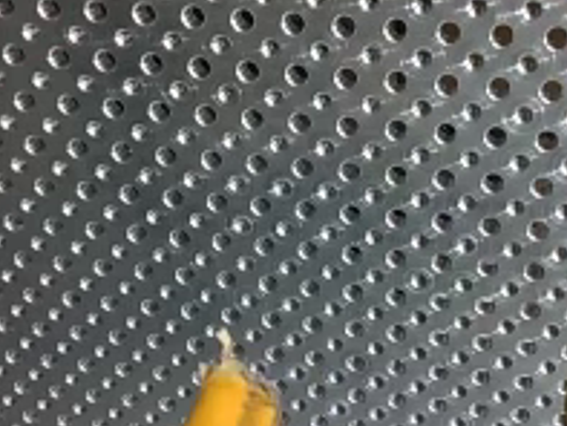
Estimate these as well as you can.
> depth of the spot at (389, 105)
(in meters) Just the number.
0.345
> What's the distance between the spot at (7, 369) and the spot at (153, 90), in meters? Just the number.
0.191
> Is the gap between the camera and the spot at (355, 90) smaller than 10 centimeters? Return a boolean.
False
